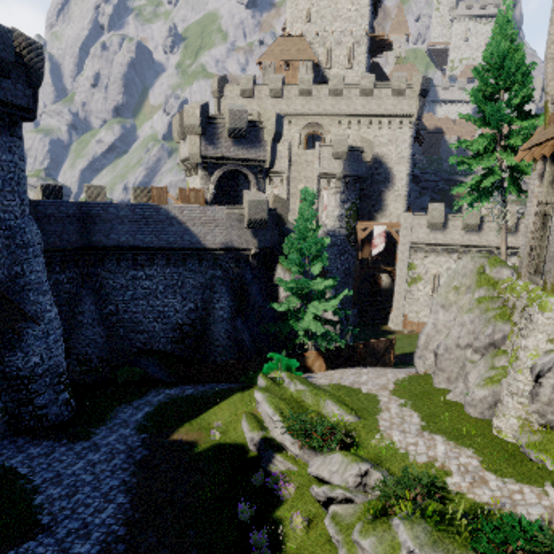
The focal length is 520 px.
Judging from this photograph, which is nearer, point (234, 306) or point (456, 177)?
point (234, 306)

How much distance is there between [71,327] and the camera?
100.0ft

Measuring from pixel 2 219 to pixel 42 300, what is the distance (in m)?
4.00

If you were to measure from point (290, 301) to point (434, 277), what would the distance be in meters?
22.5

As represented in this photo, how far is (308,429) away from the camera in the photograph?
17648 millimetres

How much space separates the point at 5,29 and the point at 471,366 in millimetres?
23459

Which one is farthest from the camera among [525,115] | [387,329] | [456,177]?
[456,177]

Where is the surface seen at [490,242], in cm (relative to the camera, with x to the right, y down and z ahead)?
(1898, -282, 4637)

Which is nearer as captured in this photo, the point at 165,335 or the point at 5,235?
the point at 5,235

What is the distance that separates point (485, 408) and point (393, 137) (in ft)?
126

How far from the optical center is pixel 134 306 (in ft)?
107

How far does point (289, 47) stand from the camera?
212ft

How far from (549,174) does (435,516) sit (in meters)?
15.3

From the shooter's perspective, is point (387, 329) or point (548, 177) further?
point (387, 329)

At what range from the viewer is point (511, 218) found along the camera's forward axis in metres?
45.4

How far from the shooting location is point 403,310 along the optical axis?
48438 mm

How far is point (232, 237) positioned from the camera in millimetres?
33557

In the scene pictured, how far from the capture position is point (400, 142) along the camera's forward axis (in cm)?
5318

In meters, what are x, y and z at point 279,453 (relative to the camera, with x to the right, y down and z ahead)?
(0.11, 6.89, 19.28)

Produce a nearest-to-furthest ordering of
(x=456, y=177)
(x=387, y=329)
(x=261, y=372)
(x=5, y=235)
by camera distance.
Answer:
(x=5, y=235) < (x=261, y=372) < (x=387, y=329) < (x=456, y=177)

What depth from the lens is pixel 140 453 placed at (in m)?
21.4

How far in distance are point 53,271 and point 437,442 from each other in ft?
73.4

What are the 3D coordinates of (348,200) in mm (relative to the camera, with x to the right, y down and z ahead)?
(7085, -7193, 51791)
